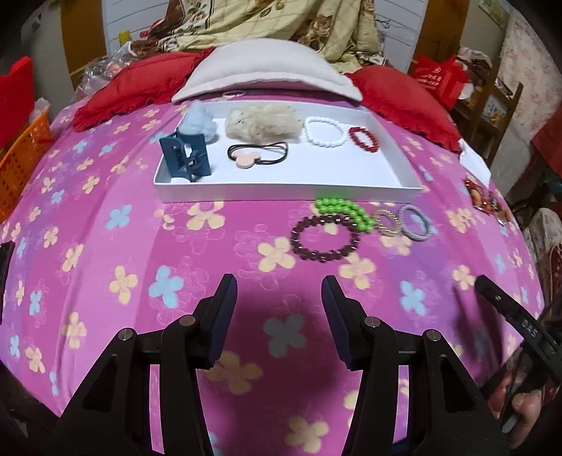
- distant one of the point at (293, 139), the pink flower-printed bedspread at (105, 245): the point at (293, 139)
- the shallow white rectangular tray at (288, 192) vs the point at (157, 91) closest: the shallow white rectangular tray at (288, 192)
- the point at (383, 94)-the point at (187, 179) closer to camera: the point at (187, 179)
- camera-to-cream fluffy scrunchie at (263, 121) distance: 27.1 cm
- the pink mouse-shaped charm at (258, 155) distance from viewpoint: 27.3 cm
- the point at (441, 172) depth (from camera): 32.8 cm
